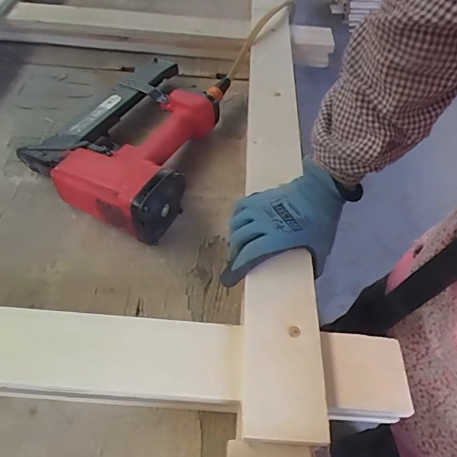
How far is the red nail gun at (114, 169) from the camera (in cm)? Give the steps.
Endpoints: (164, 59), (85, 212)
Physical span ≈ 25.0 cm
Span in the image = √((164 − 85)² + (212 − 59)²) = 172 px
Focal length ≈ 390 px
Distance from the camera = focal length × physical span ÷ span in the image = 390 × 25.0 ÷ 172 = 56.7 cm
